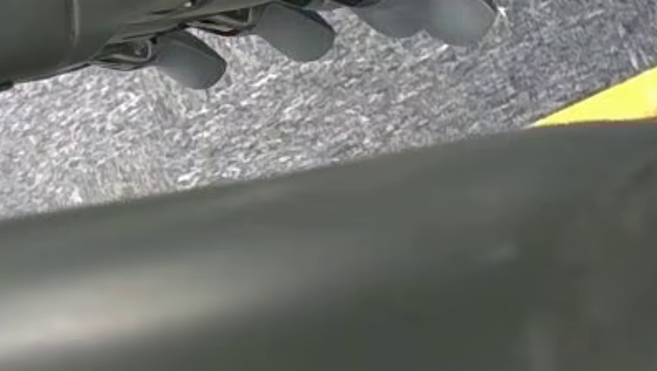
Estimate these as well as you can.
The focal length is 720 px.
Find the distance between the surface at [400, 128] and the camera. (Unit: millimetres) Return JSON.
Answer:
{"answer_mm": 658}
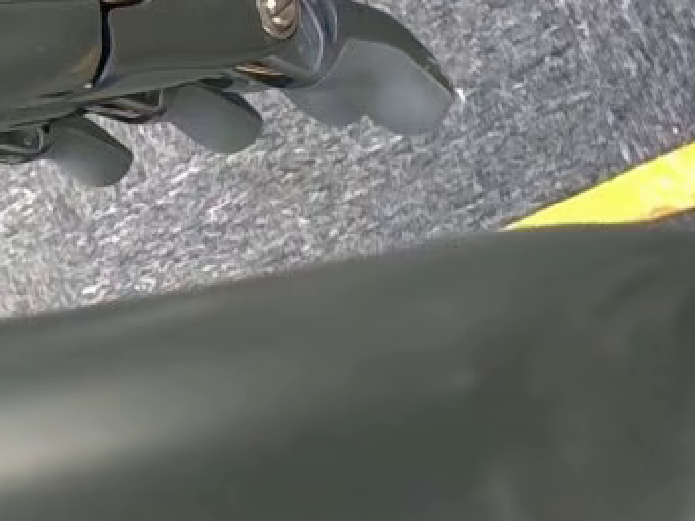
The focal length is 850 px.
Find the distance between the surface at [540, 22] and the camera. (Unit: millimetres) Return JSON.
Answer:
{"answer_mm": 601}
